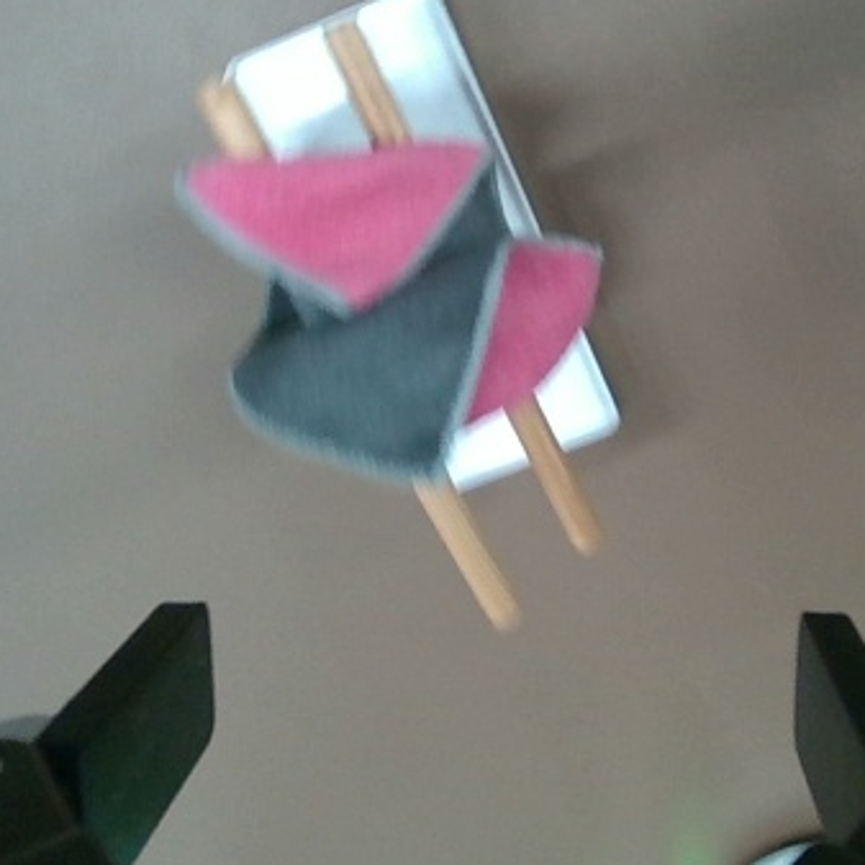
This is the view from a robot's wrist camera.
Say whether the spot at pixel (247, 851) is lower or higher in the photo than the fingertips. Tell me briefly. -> The spot at pixel (247, 851) is lower in the photo.
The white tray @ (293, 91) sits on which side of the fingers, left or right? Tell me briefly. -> My answer: left.
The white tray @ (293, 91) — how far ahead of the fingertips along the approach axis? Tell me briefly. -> About 29.7 centimeters, forward only.
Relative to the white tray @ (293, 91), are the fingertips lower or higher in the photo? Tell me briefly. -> In the photo, the fingertips appear lower than the white tray @ (293, 91).
